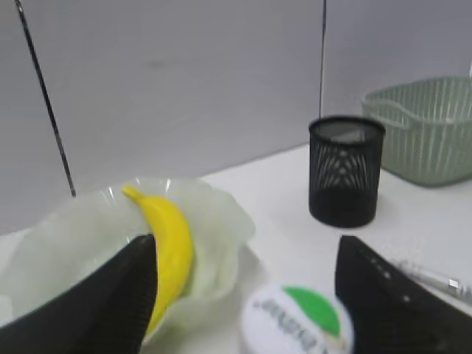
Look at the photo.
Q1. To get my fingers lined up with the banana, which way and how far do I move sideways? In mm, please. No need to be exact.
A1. 74 millimeters left.

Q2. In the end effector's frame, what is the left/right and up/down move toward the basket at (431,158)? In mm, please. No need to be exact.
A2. 236 millimeters right, 81 millimeters down.

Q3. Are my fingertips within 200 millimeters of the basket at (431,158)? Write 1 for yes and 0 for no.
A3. 0

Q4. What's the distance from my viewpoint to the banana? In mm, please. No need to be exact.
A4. ~370 millimeters.

